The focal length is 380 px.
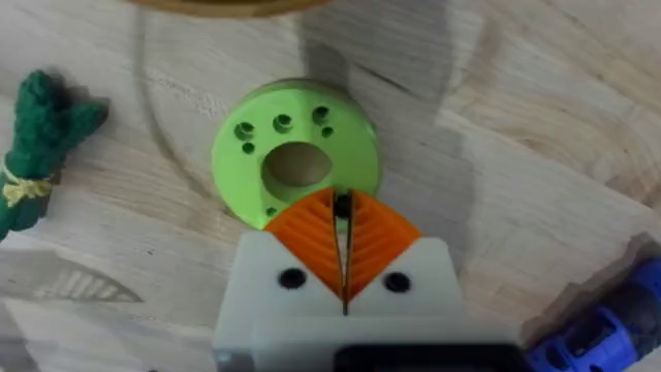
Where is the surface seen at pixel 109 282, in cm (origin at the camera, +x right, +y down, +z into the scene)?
(-15.4, 7.1, 25.9)

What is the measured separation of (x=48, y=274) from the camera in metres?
0.254

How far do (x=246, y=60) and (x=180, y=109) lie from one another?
0.045m

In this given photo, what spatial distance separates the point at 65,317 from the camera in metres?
0.276

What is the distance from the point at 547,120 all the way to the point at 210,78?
0.591 ft

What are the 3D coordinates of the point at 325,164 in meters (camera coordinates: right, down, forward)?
(-0.005, -0.008, 0.211)

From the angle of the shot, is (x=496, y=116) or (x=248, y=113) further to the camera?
(x=496, y=116)

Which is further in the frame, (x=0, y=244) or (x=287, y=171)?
(x=0, y=244)

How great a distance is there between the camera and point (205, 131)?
20.4 centimetres

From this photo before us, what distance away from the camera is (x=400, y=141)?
0.209m

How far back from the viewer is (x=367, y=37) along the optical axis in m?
0.182

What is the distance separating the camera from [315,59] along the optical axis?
0.186 m

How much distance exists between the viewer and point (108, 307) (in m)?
0.271

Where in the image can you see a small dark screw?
[341, 203]

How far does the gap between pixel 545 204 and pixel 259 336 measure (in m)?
0.198

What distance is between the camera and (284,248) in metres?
0.162

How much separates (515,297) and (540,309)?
1.02 inches

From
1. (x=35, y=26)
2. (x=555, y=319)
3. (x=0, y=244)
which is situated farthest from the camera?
(x=555, y=319)
